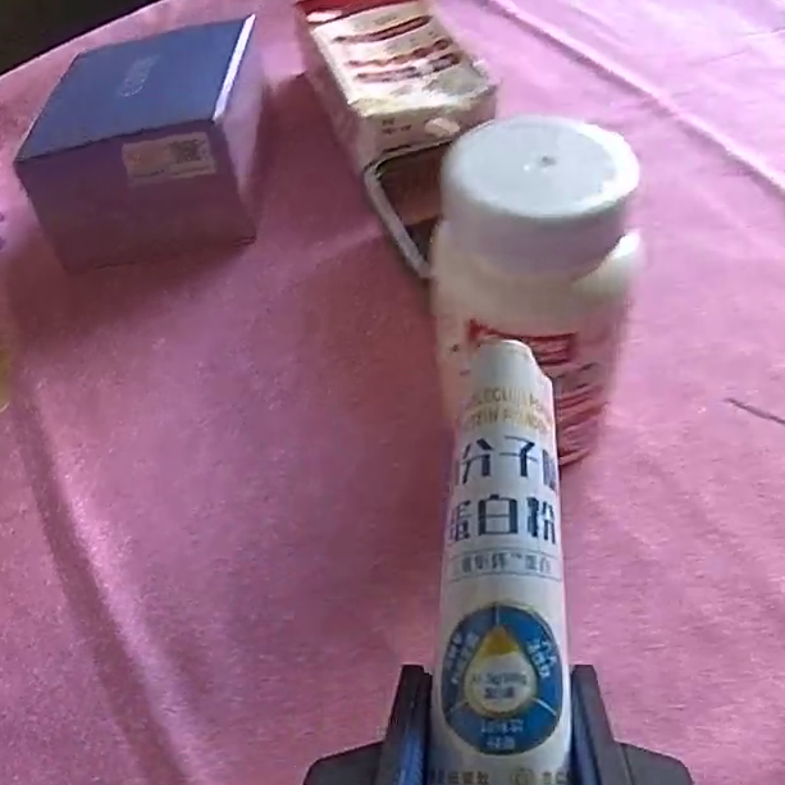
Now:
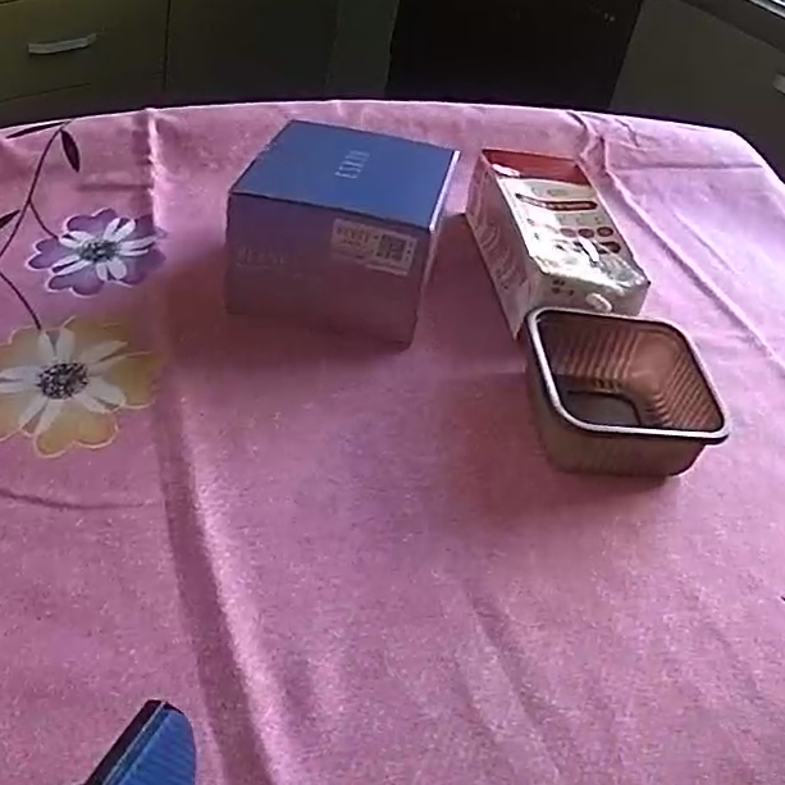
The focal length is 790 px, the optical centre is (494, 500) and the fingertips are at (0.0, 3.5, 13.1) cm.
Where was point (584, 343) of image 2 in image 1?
[436, 178]
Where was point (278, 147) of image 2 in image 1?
[61, 92]
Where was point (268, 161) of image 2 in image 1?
[49, 113]
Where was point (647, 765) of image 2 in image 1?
[585, 647]
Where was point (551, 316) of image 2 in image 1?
[391, 163]
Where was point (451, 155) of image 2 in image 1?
[243, 26]
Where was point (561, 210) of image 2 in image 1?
[392, 37]
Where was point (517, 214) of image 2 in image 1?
[336, 60]
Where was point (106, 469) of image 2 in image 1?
out of view
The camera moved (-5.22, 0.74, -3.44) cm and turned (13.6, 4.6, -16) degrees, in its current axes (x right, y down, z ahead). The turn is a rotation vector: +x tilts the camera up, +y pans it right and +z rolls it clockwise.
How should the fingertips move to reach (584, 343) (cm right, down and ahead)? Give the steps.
Same point in image 1: (436, 178)
Lens distortion: noticeable, but triangulation still works here
Without the rotation = (436, 178) rotated by (-13.6, -4.6, 16) degrees = (439, 366)
Parallax in x = 439 − 584 = -145 px
Pixels from centre = 439 − 494 = -55 px
Depth = (focal length × move right − pixels from centre × move ahead) / parallax = (790 × (-5.22) − (-55) × (-3.44)) / (-145) = (-4123.8 − 189.2) / (-145) = -4313 / (-145) = 29.7 cm
Right of the camera ≈ 3.5 cm
Down from the camera ≈ -6.0 cm
From the fingertips = (right, down, depth) − fingertips = (3.5, -6.0, 29.7) − (0.0, 3.5, 13.1) = (3.5, -9.5, 16.6) cm
If I closed now, would that point be between the fingertips? no
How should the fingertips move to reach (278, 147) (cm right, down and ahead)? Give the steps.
Same point in image 1: (61, 92)
Lens distortion: too large to triangulate
Estimated depth ≈ 28.7 cm
Right of the camera ≈ -8.7 cm
Down from the camera ≈ -14.2 cm
From the fingertips = (right, down, depth) − fingertips = (-8.7, -14.2, 28.7) − (0.0, 3.5, 13.1) = (-8.7, -17.7, 15.6) cm
If I closed now, would that point be between the fingertips? no
